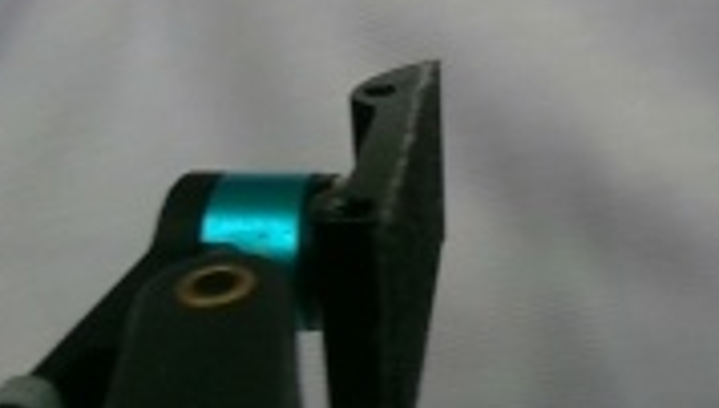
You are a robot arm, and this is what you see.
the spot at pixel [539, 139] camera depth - 166mm
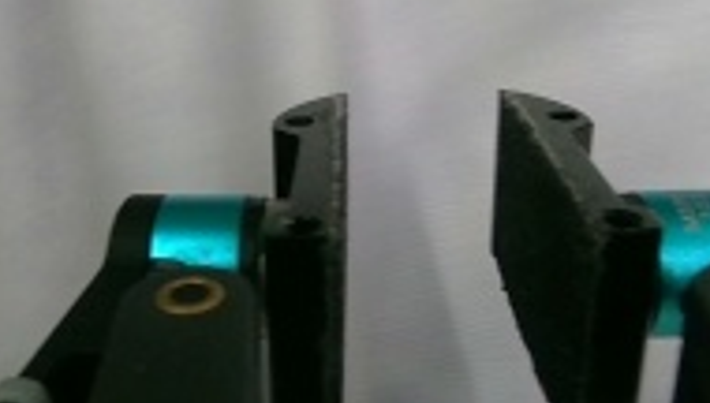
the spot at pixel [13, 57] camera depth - 172mm
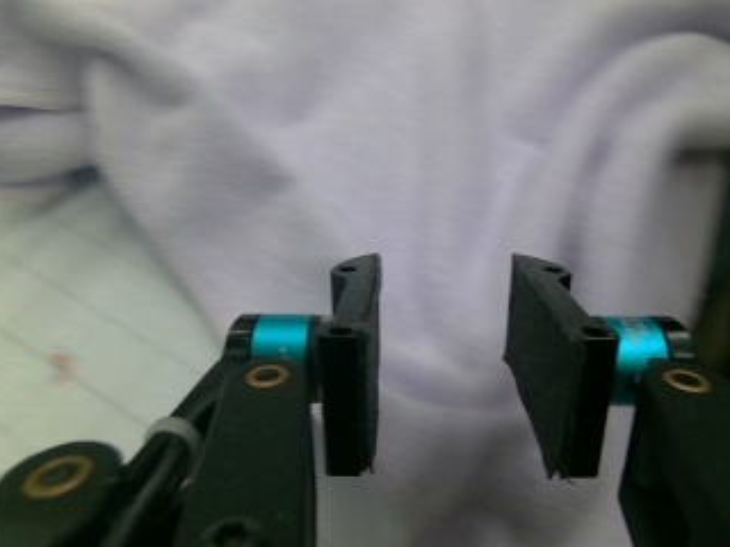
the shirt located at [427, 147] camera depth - 197mm
